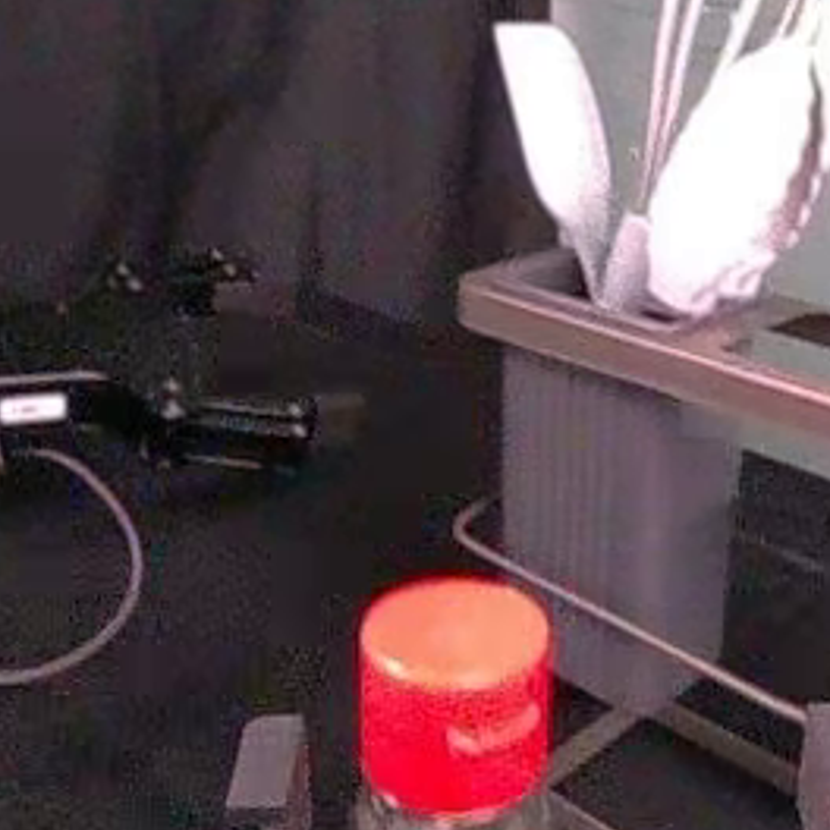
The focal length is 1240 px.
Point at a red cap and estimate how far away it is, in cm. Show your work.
Pixel: (454, 652)
Edge pixels: (455, 580), (455, 812)
Apparent span = 812 - 580 = 232 px
Physical span: about 3.5 cm
Depth = focal length * physical span / apparent span = 1240 * 3.5 / 232 = 18.7 cm
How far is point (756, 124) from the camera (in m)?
0.29
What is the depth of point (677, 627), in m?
0.35
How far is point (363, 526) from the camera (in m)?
0.54
